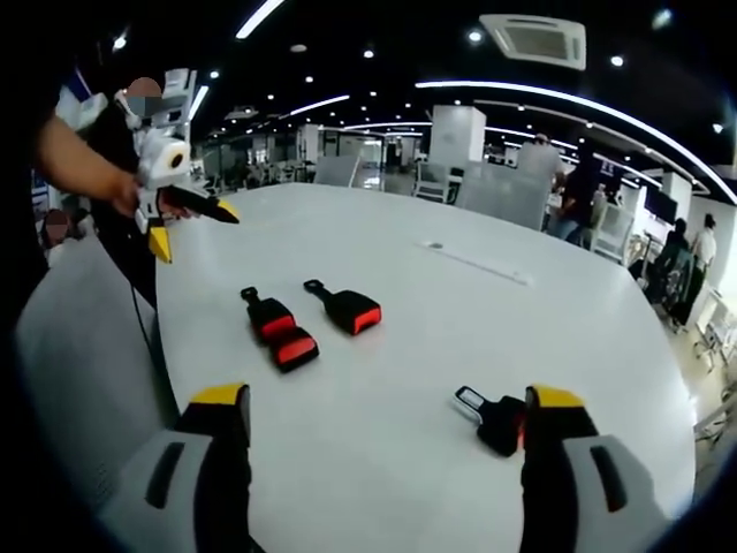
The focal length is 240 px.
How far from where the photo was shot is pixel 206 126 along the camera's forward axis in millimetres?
4117

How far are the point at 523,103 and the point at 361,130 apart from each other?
442.7 cm

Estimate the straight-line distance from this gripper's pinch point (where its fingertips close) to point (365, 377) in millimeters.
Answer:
127

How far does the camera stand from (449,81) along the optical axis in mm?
3264

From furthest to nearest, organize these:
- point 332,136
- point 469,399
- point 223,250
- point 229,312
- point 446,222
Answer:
1. point 332,136
2. point 446,222
3. point 223,250
4. point 229,312
5. point 469,399

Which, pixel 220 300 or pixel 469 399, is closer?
pixel 469 399

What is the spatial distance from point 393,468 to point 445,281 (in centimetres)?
34.2

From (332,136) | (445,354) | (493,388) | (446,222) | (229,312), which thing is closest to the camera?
(493,388)

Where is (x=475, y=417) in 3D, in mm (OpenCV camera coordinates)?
(96, 132, 200)

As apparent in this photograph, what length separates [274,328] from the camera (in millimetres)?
267

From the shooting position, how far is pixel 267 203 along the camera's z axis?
3.390ft

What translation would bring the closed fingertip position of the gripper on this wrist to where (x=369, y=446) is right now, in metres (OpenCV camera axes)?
(-0.011, 0.078, 0.050)

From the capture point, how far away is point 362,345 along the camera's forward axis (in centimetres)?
28.9

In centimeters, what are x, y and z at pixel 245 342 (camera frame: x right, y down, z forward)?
(-16.7, 7.6, 27.2)

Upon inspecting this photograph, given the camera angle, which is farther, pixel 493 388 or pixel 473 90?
pixel 473 90

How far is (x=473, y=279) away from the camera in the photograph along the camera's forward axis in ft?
1.491

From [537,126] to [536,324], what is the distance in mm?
6391

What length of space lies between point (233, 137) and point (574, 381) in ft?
23.919

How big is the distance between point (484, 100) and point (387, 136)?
2864mm

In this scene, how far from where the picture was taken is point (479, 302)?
1.262 feet

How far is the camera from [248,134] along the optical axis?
496.0cm

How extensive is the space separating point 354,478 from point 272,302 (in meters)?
0.239

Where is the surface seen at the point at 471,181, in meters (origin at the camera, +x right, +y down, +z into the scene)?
(0.466, -0.502, 1.064)

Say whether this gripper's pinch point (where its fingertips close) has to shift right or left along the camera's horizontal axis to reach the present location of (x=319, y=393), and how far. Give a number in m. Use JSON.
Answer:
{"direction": "left", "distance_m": 0.062}

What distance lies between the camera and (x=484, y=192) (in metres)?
1.029

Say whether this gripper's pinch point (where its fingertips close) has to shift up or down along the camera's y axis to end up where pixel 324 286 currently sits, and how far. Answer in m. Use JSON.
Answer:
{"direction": "up", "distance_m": 0.057}

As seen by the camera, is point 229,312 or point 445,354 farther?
point 229,312
